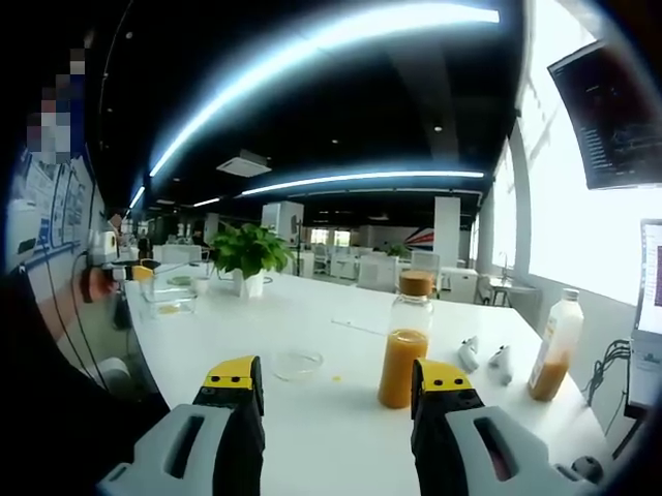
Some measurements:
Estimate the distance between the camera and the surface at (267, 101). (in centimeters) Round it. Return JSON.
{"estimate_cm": 219}
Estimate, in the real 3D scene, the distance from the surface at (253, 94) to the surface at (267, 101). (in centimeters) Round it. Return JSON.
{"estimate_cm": 22}
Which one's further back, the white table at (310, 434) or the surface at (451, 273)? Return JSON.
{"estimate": "surface at (451, 273)"}
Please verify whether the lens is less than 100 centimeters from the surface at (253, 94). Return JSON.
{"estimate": false}
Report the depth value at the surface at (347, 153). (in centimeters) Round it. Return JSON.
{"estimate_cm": 366}
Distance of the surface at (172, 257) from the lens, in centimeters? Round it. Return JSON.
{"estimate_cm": 166}
